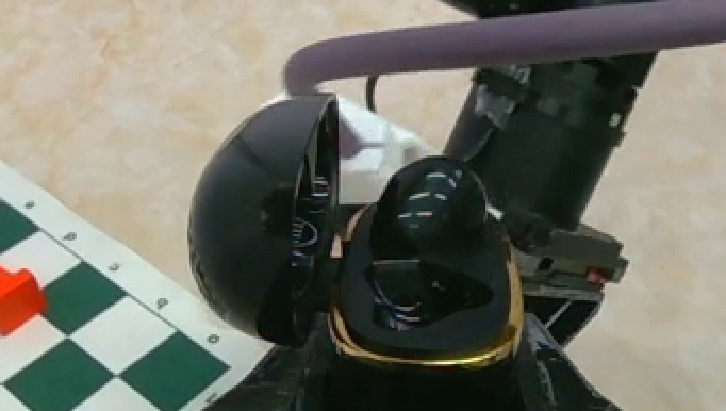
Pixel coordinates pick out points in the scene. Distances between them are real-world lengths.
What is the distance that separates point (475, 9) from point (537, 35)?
0.096 m

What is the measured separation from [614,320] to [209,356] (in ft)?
0.658

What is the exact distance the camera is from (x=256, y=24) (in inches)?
26.48

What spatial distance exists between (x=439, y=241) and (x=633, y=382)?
0.350m

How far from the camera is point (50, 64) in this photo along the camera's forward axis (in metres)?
0.637

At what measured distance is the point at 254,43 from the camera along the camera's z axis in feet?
2.142

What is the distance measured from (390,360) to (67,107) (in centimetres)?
54.1

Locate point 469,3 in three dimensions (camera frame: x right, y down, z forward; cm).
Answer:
(3.4, -6.4, 29.0)

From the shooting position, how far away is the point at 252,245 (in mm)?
102

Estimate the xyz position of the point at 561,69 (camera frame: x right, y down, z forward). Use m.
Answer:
(0.067, -0.046, 0.307)

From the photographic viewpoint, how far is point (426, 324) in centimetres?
10.3

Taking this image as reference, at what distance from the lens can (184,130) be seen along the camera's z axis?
1.902 ft

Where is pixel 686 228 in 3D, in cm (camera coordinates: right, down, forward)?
(18.2, 1.3, 50.6)

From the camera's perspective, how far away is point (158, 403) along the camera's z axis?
424 millimetres

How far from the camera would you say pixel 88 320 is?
0.462 meters

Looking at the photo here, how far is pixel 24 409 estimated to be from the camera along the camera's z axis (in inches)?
16.66

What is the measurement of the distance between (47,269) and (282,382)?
0.410 meters
